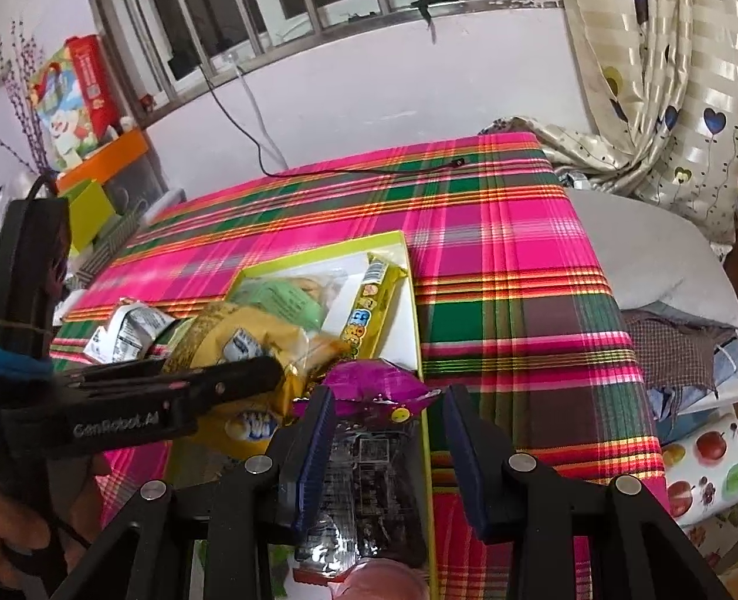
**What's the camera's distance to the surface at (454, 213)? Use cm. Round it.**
about 35 centimeters

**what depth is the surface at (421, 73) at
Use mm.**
about 579 millimeters

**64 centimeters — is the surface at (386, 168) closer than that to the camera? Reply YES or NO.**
YES

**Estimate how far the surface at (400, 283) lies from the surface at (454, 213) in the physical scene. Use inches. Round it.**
about 5 inches

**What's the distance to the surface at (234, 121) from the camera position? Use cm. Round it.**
about 72 centimeters

